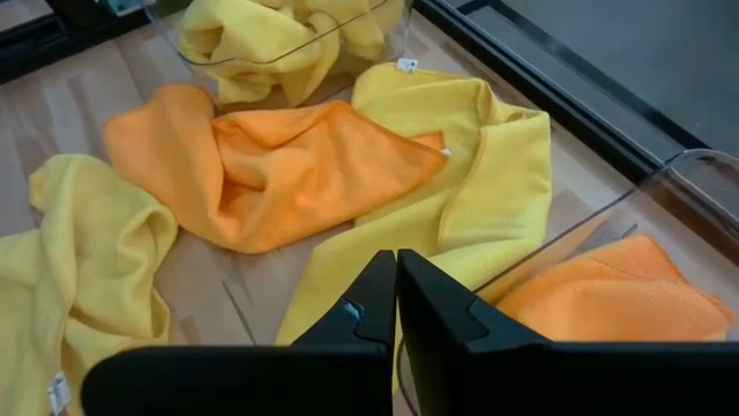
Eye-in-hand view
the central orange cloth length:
28.7 cm
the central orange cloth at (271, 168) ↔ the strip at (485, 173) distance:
18.0 cm
